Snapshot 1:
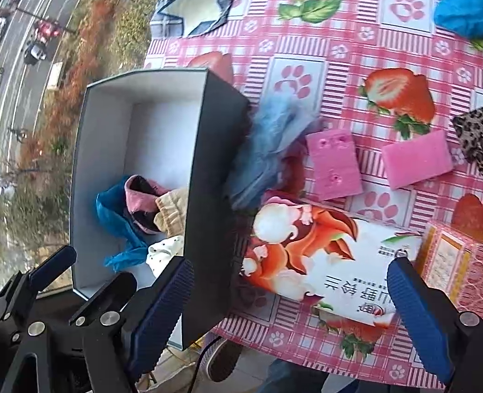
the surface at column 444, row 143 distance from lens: 22 centimeters
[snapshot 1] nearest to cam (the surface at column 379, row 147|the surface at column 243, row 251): the surface at column 379, row 147
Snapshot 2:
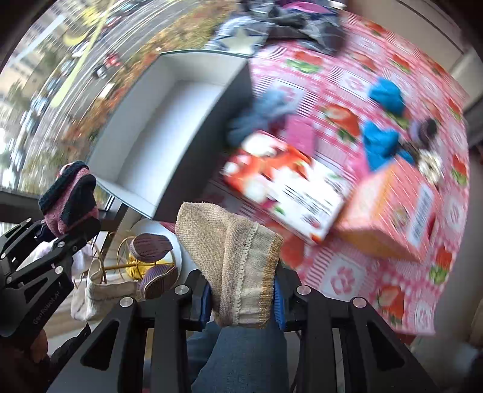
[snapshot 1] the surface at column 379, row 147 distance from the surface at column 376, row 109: 4 centimeters
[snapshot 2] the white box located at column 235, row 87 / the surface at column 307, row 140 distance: 14 centimeters
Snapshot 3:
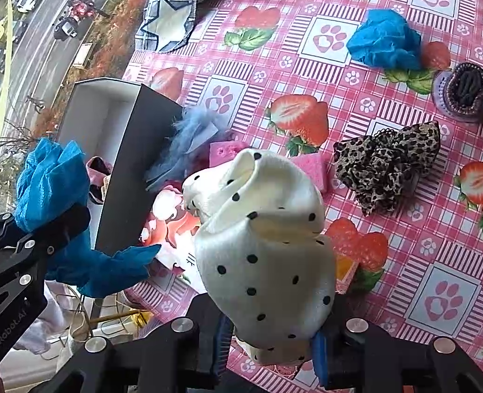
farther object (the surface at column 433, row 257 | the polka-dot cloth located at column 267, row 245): the surface at column 433, row 257
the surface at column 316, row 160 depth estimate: 30 centimeters
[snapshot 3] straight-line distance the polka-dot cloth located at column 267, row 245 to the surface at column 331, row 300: 3 centimeters
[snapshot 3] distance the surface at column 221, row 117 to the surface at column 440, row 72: 29 centimeters
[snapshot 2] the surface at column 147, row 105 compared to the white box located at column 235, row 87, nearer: the white box located at column 235, row 87
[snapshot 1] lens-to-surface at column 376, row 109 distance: 27 centimeters
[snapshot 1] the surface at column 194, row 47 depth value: 37 centimeters
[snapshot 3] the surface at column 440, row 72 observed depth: 24 centimeters
